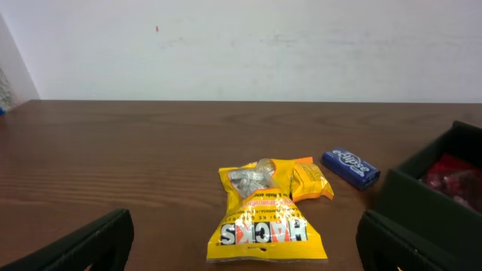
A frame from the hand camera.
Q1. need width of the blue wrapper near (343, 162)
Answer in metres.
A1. 0.040 meters

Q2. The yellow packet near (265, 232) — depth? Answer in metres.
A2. 0.244 meters

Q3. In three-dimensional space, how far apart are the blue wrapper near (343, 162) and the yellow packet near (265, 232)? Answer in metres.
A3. 0.179 meters

